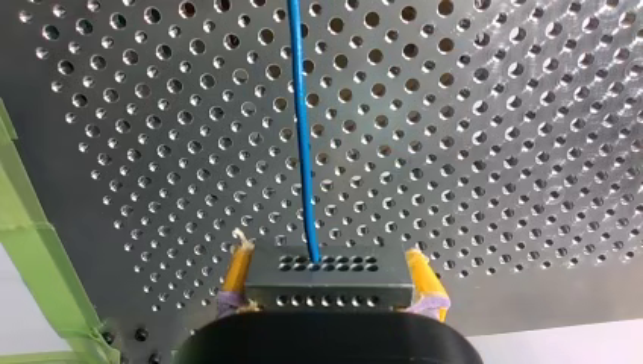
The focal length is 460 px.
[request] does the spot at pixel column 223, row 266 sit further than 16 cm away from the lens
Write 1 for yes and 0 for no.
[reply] 1
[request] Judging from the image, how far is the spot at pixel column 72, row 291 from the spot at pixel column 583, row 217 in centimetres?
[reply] roughly 38 cm
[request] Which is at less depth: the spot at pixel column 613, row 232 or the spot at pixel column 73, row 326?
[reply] the spot at pixel column 613, row 232
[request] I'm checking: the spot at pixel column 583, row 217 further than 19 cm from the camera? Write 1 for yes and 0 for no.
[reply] 1
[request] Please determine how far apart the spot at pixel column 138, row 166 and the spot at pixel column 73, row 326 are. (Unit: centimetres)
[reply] roughly 17 cm
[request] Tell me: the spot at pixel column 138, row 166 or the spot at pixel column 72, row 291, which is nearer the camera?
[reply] the spot at pixel column 138, row 166
